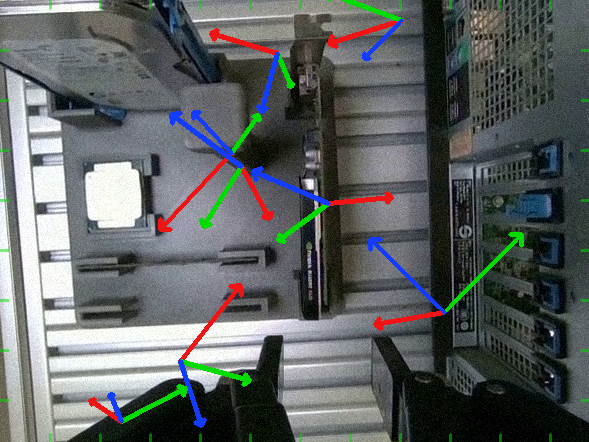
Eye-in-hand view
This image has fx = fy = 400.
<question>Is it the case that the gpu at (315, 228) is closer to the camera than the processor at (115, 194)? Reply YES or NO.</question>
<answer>YES</answer>
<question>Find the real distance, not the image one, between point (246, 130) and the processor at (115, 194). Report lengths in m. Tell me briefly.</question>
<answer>Somewhere around 0.168 metres.</answer>
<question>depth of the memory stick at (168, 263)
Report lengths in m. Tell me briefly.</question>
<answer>0.314 metres, roughly.</answer>
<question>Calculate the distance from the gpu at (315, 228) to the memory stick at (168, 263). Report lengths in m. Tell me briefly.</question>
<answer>approx 0.136 metres</answer>
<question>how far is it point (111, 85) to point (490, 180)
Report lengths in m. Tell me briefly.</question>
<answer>~0.264 metres</answer>
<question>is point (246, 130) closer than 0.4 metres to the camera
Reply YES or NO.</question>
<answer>YES</answer>
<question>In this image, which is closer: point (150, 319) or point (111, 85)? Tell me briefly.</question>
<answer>Point (111, 85) is closest.</answer>
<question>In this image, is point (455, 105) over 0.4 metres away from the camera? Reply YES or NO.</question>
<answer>NO</answer>
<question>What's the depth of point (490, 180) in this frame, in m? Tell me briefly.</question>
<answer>0.281 metres or so.</answer>
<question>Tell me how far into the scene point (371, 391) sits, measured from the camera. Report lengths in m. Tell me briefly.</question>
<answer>Roughly 0.328 metres.</answer>
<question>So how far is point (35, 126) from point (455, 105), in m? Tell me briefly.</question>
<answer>I get 0.327 metres.</answer>
